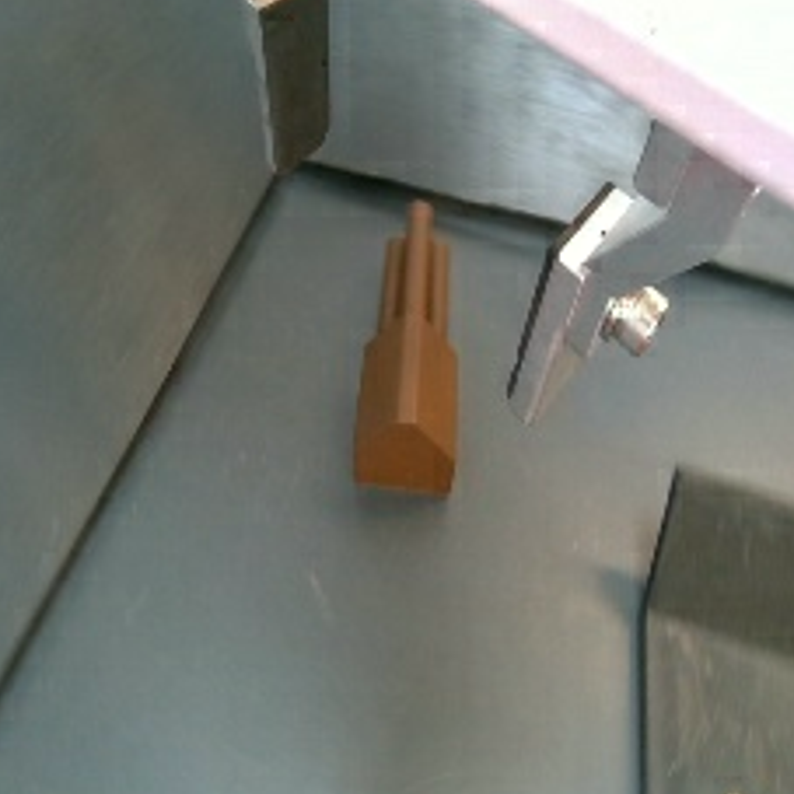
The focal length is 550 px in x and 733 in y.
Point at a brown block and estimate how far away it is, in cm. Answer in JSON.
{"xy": [407, 424], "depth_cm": 19.6}
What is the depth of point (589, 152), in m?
0.283
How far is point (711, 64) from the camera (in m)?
0.062
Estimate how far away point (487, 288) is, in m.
0.280
